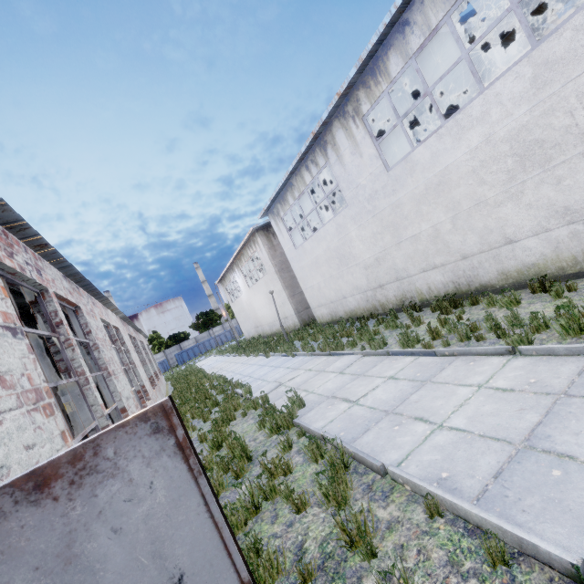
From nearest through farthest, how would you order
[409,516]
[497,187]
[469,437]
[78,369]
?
1. [409,516]
2. [469,437]
3. [78,369]
4. [497,187]

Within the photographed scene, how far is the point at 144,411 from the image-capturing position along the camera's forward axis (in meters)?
0.93

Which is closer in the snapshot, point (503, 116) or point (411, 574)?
point (411, 574)

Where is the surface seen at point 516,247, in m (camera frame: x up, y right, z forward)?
(1.15, 5.83, 7.59)

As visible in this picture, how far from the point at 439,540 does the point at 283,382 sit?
282 inches

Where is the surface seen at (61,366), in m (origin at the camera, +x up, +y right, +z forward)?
(-1.20, -3.73, 4.72)

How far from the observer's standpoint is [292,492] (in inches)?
139

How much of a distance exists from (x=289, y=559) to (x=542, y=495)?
2415 mm

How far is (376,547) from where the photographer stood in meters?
2.69

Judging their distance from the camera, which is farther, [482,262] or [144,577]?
[482,262]

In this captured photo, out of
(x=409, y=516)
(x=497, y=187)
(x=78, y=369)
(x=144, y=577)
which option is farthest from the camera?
(x=497, y=187)

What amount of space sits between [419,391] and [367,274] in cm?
818

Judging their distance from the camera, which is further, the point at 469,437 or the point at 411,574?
the point at 469,437

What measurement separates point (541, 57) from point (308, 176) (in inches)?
346

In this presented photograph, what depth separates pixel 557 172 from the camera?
6367 mm

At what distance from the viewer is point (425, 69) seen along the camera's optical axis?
11.7 meters

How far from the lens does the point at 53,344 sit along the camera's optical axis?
474cm

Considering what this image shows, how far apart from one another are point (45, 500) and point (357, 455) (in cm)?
385

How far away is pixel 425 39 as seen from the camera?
7.55 meters

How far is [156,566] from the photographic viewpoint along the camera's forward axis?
2.85ft

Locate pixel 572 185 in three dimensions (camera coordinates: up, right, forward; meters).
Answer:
(2.28, 6.01, 6.25)

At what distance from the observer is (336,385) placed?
284 inches

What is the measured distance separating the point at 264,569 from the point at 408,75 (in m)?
14.7
